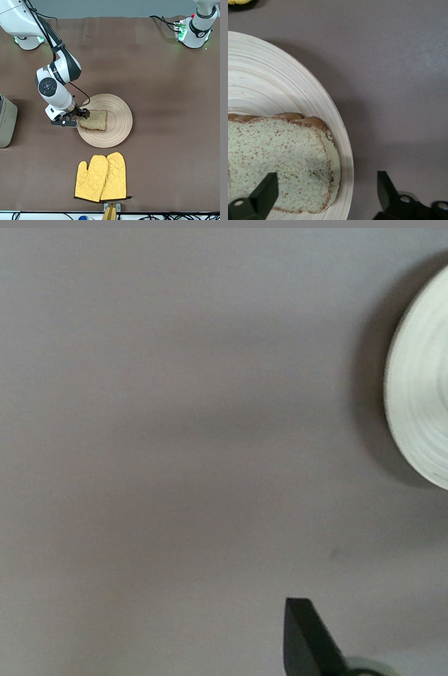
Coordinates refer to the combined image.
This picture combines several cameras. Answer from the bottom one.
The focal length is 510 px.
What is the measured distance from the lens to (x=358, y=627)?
2.413 ft

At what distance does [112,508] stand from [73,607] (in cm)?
13.7

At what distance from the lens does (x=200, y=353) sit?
554 millimetres

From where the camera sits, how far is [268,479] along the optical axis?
62.5 cm

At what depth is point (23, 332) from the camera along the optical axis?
1.618 ft

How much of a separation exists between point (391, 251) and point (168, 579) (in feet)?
1.529

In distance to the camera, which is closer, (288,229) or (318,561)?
(288,229)

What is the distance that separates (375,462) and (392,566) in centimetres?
15.8

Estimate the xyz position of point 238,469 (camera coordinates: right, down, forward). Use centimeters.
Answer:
(1.6, 2.0, 60.9)

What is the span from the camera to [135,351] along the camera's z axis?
532 mm

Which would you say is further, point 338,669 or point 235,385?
point 235,385

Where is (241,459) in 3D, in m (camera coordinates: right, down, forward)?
(0.019, 0.009, 0.607)

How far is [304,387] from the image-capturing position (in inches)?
23.75

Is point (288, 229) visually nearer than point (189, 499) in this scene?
Yes

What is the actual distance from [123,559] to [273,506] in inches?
7.67

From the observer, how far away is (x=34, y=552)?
1.859ft

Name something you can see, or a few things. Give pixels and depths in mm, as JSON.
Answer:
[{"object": "plate", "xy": [445, 425], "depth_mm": 649}]

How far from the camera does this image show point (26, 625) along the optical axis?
592mm
